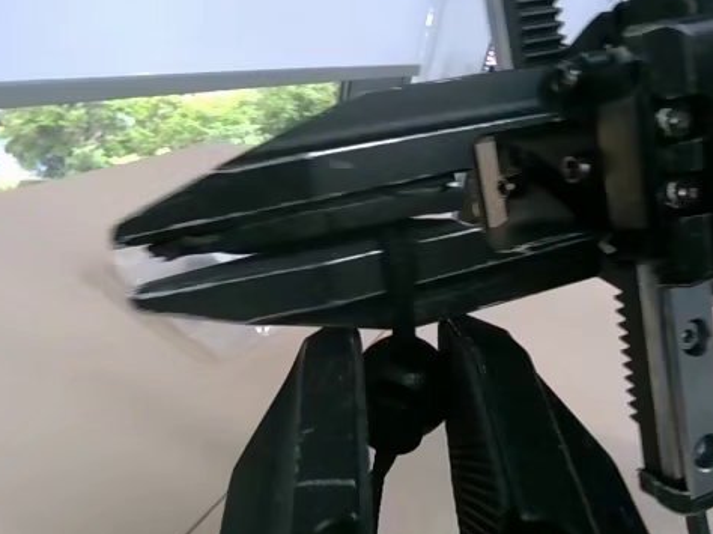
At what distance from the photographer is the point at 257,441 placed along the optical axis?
69mm

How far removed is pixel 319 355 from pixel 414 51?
50.52 inches

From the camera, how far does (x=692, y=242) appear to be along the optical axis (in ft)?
0.281

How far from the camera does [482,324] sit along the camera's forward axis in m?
0.084

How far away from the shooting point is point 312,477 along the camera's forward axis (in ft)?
0.201

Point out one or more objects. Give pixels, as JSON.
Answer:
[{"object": "thin black cord", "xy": [399, 282]}]

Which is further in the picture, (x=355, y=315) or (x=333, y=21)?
(x=333, y=21)

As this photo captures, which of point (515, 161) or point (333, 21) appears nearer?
point (515, 161)

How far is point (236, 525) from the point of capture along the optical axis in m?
0.060

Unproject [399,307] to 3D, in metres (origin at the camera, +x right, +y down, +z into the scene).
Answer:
(0.007, 0.006, 0.092)

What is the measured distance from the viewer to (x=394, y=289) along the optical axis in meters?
0.092

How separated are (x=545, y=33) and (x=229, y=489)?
0.094m

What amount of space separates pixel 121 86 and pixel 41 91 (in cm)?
10.7

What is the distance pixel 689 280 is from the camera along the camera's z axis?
0.287 feet

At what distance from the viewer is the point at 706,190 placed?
8.4 centimetres

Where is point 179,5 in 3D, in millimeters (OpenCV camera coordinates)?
(-230, -340, 774)
